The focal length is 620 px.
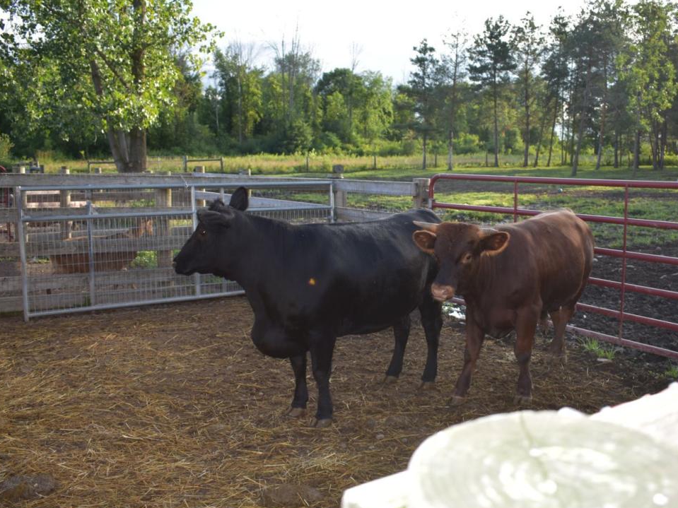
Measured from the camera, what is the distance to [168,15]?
517 inches

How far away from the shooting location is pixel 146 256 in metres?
9.18

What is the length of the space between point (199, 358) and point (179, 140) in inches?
2071

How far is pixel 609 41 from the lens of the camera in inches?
1643

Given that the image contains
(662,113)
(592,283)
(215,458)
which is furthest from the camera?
(662,113)

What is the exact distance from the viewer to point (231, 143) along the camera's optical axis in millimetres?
60351

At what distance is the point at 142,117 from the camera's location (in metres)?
13.3

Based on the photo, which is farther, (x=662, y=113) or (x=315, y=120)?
(x=315, y=120)

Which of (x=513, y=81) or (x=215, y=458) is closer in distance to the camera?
(x=215, y=458)

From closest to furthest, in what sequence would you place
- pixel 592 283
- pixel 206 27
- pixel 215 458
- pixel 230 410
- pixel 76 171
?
pixel 215 458, pixel 230 410, pixel 592 283, pixel 206 27, pixel 76 171

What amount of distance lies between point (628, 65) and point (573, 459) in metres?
45.4

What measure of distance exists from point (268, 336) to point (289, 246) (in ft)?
2.28

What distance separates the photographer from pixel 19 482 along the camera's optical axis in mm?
3676

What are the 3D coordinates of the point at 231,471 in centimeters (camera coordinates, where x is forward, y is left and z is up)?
(384, 65, -133)

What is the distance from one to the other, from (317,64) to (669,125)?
137 feet

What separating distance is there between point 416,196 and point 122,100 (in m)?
7.58

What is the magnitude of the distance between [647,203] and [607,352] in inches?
525

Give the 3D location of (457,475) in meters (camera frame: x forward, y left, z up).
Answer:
(0.63, -0.12, -0.23)

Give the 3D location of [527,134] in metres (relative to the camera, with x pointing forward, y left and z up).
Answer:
(50.89, -15.74, 10.00)

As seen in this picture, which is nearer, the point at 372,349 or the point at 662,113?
the point at 372,349

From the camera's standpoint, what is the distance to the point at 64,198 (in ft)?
35.4

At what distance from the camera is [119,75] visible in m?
12.8

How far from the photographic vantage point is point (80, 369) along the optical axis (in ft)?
18.7
